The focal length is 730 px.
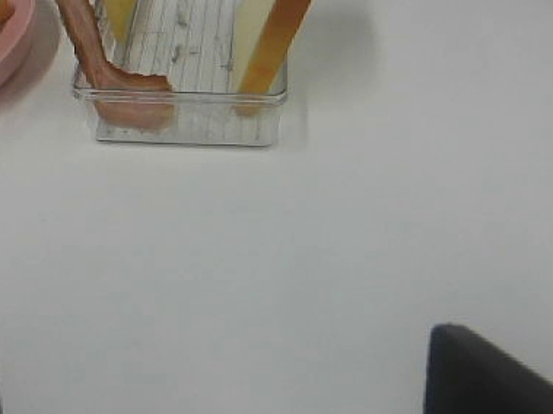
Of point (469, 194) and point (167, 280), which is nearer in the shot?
point (167, 280)

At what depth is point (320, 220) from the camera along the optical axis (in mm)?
434

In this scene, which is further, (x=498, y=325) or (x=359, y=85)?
(x=359, y=85)

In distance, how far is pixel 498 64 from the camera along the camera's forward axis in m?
0.526

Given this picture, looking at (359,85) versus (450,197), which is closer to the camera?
(450,197)

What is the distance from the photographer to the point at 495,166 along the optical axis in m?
0.467

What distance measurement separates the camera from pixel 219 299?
1.300 ft

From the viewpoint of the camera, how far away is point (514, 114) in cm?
49.7

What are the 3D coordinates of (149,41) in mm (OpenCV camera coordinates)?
(-93, -122, 529)

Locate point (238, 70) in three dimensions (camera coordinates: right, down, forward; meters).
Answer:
(-0.024, -0.088, 0.469)

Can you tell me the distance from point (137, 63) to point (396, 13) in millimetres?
198

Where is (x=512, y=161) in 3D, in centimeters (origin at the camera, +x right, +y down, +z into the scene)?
(14.5, -2.9, 47.0)

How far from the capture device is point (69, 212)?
42.8 centimetres

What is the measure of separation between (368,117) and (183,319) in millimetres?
192

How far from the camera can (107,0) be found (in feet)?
1.618

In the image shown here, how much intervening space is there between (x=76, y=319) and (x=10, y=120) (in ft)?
0.539

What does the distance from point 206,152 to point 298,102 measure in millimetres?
76

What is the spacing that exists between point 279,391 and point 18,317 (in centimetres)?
14.4

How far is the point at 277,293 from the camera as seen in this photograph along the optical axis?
40.1 cm

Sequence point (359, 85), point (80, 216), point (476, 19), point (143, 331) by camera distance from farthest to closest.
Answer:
point (476, 19) → point (359, 85) → point (80, 216) → point (143, 331)

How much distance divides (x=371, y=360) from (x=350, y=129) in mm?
164

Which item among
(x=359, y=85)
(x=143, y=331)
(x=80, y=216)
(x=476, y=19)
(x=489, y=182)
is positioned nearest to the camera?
(x=143, y=331)

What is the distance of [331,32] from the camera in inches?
21.36
